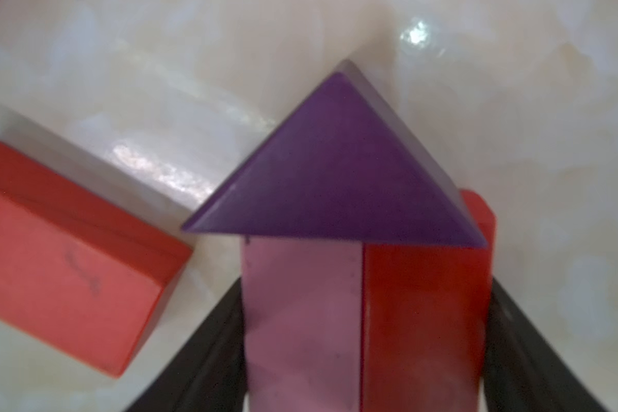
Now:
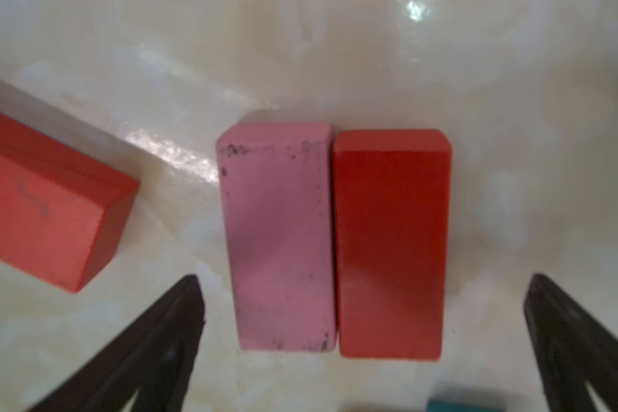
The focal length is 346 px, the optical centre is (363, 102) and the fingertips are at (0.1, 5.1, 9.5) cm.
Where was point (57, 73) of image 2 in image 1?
[116, 127]
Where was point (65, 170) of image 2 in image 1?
[118, 238]
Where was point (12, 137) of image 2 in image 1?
[60, 197]
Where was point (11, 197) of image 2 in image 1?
[55, 268]
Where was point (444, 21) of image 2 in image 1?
[539, 97]
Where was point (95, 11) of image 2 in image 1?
[166, 64]
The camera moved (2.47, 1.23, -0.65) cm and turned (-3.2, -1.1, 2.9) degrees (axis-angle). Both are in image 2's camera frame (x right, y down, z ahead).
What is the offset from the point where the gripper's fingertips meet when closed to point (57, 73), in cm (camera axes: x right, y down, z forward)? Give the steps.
Match in image 1: (116, 127)
Lens distortion: small
Without the rotation = (116, 127) rotated by (3.2, 1.1, -2.9) degrees = (128, 120)
Shift in x = 128 - 57 = 71 px
Pixels from centre = 128 - 363 = -235 px
Depth = (focal length * move right - pixels from centre * move ahead) / shift = (346 * 2.47 - (-235) * (-0.65)) / 71 = (854.62 - 152.75) / 71 = 701.87 / 71 = 9.9 cm
Right of the camera = (x - centre x) * depth / focal length = (57 - 363) * 9.9 / 346 = -8.8 cm
Down from the camera = (y - centre y) * depth / focal length = (73 - 102) * 9.9 / 346 = -0.8 cm
Offset = (right, down, depth) - fingertips = (-8.8, -0.8, 9.9) - (0.1, 5.1, 9.5) = (-8.9, -5.9, 0.4) cm
Would closing now pinch that exact spot? no
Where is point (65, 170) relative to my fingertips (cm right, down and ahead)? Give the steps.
Match in image 1: (118, 238)
Lens distortion: small
Without the rotation = (118, 238) rotated by (3.2, 1.1, -2.9) degrees = (139, 226)
Shift in x = 139 - 65 = 74 px
Pixels from centre = 139 - 363 = -224 px
Depth = (focal length * move right - pixels from centre * move ahead) / shift = (346 * 2.47 - (-224) * (-0.65)) / 74 = (854.62 - 145.6) / 74 = 709.02 / 74 = 9.6 cm
Right of the camera = (x - centre x) * depth / focal length = (65 - 363) * 9.6 / 346 = -8.3 cm
Down from the camera = (y - centre y) * depth / focal length = (170 - 102) * 9.6 / 346 = 1.9 cm
Offset = (right, down, depth) - fingertips = (-8.3, 1.9, 9.6) - (0.1, 5.1, 9.5) = (-8.4, -3.2, 0.1) cm
Would closing now pinch that exact spot? no
